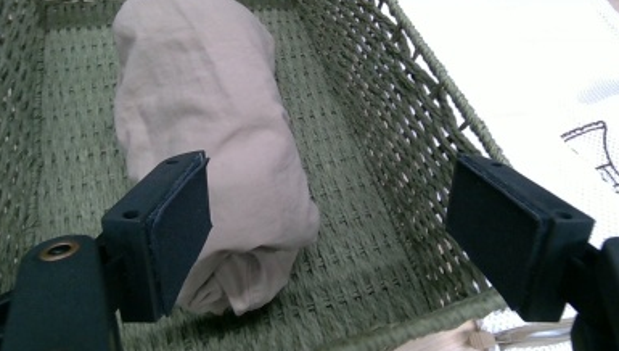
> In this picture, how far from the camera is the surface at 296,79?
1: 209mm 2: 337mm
2
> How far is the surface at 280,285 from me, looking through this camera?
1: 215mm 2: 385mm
1
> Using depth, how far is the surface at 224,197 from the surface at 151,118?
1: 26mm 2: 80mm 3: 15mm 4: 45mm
2
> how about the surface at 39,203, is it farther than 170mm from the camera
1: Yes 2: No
1
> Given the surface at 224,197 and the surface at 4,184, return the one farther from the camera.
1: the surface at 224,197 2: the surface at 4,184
2
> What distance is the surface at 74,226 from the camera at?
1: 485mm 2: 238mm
2
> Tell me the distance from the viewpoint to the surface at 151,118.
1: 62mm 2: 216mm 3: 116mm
2
